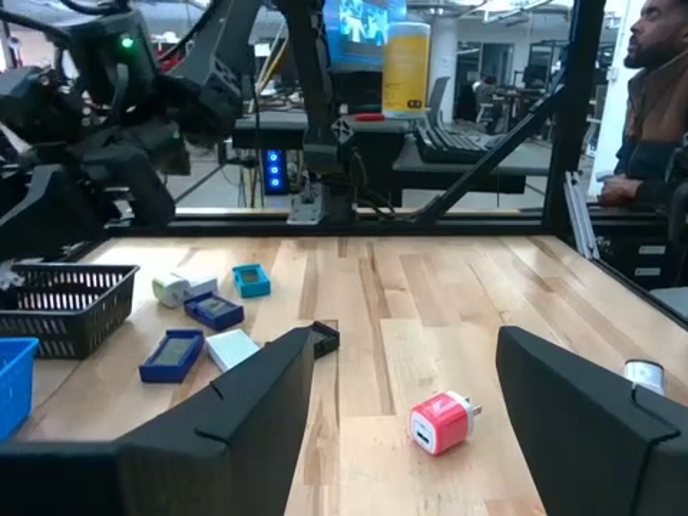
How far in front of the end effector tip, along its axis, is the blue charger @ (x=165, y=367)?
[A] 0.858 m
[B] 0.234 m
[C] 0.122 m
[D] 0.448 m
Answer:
[B]
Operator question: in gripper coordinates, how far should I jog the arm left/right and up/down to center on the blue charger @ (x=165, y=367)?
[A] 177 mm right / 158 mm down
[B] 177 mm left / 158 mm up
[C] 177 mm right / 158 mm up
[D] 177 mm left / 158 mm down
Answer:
[D]
